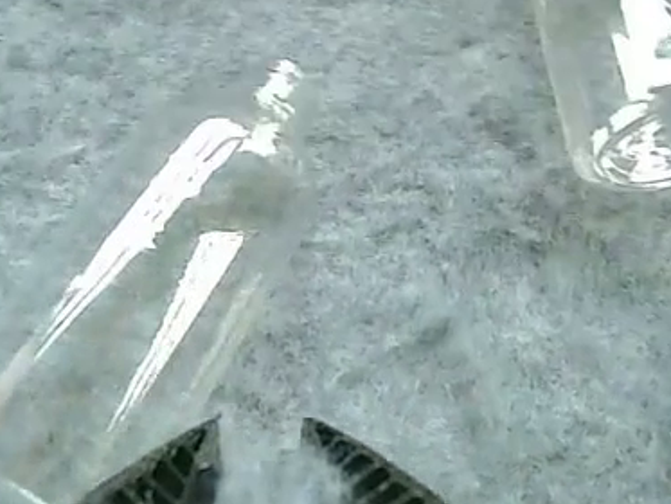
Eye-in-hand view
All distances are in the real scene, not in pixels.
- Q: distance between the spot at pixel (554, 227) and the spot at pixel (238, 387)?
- 3.5 inches
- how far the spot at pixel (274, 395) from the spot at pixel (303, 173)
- 2.3 inches
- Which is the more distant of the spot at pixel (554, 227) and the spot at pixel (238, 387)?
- The spot at pixel (554, 227)
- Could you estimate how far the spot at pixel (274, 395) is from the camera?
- 6.8 inches
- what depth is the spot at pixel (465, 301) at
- 7.5 inches
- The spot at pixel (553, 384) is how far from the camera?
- 7.3 inches
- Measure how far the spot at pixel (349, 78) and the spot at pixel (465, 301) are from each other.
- 2.7 inches
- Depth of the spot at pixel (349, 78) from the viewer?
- 8.6 inches
